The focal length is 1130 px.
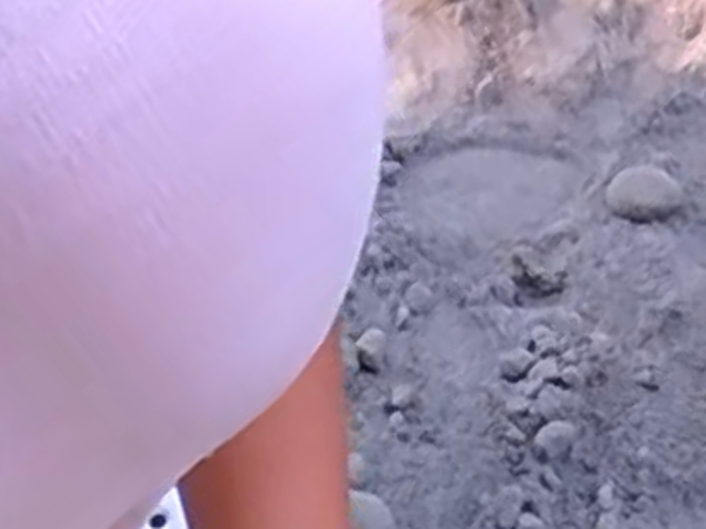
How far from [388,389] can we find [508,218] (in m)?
0.132

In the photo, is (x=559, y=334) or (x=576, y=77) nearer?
(x=559, y=334)

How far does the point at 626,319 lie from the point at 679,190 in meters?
0.090

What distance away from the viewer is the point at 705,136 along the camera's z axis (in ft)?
2.145

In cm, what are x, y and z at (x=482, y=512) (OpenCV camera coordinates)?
(6.0, 11.4, 51.6)

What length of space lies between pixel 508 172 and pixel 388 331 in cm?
13.4

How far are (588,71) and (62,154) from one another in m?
0.590

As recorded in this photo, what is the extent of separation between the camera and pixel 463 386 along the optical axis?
56.0 centimetres

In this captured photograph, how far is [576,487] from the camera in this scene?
52.1 cm

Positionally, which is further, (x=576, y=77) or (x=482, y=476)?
(x=576, y=77)

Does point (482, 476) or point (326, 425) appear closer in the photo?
point (326, 425)

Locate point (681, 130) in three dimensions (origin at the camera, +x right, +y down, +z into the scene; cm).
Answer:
(19.3, -7.9, 65.8)

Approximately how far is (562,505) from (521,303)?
0.398ft

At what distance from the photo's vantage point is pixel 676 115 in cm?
66.5

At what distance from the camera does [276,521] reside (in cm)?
38.3

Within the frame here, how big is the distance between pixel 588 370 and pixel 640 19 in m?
0.266

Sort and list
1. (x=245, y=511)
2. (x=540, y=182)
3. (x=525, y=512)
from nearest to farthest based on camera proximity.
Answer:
(x=245, y=511) < (x=525, y=512) < (x=540, y=182)

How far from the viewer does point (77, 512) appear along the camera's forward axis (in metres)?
0.181

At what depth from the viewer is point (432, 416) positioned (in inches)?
21.76

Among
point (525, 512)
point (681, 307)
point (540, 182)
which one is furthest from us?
point (540, 182)

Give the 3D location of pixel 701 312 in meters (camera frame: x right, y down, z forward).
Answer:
(0.176, 0.024, 0.564)

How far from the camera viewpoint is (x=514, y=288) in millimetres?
606

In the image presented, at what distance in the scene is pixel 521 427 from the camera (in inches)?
20.99
